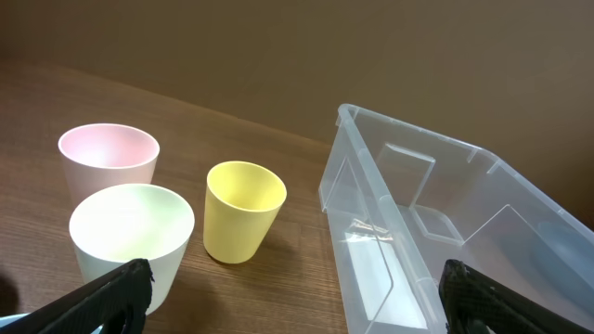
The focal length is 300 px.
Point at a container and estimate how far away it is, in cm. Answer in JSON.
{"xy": [428, 202], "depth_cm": 51.9}
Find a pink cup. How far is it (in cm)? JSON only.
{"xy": [109, 151], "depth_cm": 30.0}
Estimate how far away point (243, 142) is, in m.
0.531
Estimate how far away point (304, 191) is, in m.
0.463
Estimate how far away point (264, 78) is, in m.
0.573
